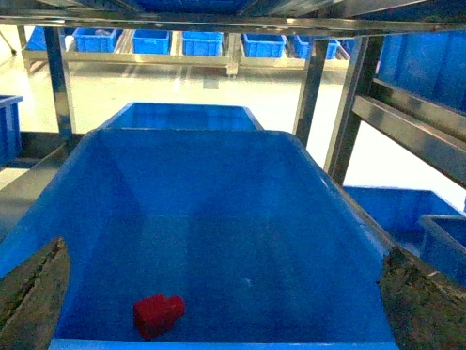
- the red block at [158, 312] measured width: 60 mm
